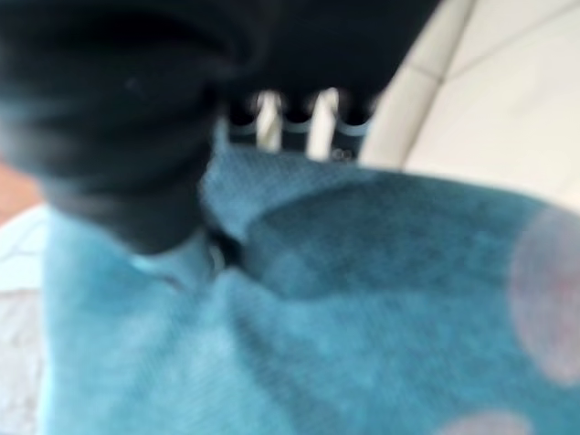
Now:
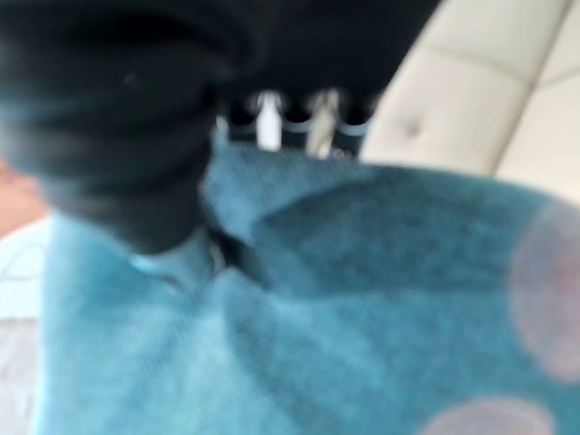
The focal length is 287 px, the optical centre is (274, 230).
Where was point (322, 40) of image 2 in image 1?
on the gripper
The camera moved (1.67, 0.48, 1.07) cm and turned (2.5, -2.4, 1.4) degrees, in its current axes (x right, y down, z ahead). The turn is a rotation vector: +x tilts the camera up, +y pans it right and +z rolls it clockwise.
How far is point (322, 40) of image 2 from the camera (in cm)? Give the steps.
In image 1: it moves with the camera, so can't triangulate
Depth by eye ≈ 6.2 cm
